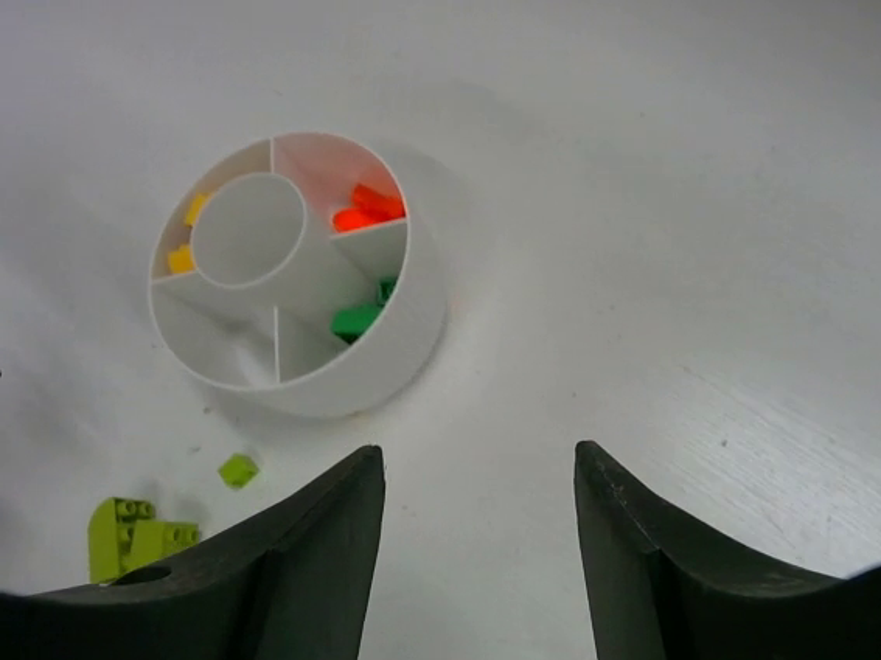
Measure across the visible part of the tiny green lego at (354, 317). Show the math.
Physical size: about 2.3 cm
Endpoints: (337, 335), (368, 304)
Size in pixels = sqrt((368 - 337)^2 + (335 - 304)^2) = 44 px
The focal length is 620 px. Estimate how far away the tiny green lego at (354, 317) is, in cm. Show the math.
Distance from the camera = focal length * physical size / size in pixels = 620 * 2.3 / 44 = 32.4 cm
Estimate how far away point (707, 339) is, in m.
0.354
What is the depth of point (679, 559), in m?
0.077
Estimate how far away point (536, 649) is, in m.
0.325
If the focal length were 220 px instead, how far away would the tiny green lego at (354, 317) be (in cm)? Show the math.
Distance from the camera = focal length * physical size / size in pixels = 220 * 2.3 / 44 = 11.5 cm
